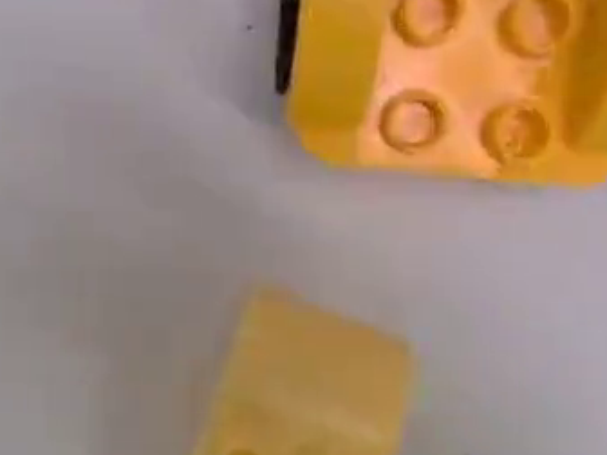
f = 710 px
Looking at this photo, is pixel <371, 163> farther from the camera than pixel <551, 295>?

no

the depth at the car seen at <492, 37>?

Maybe 0.110 metres.

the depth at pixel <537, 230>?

Depth: 0.140 metres.

